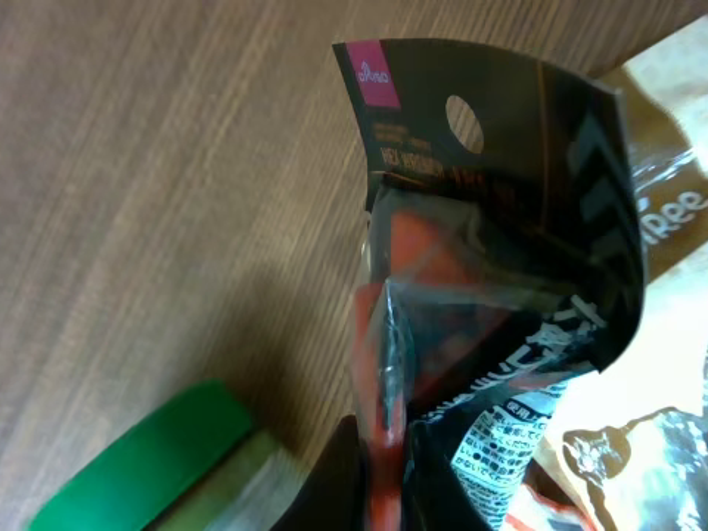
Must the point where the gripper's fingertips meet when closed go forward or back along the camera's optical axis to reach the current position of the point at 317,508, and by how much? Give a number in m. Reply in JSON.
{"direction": "back", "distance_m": 0.034}

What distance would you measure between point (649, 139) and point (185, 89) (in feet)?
0.58

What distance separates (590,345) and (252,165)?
14.4 cm

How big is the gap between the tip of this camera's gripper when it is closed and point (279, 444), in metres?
0.11

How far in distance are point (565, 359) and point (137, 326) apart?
16.7cm

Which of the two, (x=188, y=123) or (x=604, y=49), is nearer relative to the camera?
(x=604, y=49)

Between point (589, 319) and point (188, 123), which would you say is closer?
point (589, 319)

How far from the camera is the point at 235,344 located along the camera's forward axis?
0.19 meters

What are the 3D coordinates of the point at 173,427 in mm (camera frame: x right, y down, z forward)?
(-54, 49, 149)

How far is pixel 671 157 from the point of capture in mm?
159

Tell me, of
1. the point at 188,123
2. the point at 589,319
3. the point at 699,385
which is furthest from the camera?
the point at 188,123

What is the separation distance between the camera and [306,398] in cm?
18.8

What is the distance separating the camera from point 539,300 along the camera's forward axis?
0.291 ft

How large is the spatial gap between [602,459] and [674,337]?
49mm

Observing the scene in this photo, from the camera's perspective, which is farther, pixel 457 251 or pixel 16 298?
pixel 16 298

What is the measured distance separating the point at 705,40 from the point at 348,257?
15.4 centimetres

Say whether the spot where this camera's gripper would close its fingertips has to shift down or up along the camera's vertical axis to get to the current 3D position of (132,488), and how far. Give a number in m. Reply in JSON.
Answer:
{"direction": "down", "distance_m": 0.027}

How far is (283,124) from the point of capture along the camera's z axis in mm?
190

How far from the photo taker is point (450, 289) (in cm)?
9.4

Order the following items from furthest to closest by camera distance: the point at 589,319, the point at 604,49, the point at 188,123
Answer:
1. the point at 188,123
2. the point at 604,49
3. the point at 589,319

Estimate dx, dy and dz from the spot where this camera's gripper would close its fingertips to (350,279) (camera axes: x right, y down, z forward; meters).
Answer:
(-0.007, -0.029, 0.091)

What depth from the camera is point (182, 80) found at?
0.642ft

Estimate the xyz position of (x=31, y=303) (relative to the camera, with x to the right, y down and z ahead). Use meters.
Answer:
(-0.132, 0.015, 0.204)

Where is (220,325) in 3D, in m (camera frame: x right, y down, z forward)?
(-0.052, 0.024, 0.193)

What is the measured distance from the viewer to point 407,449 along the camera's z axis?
8.0 centimetres

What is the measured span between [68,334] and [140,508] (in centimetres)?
9.7

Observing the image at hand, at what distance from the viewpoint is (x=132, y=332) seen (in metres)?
0.20
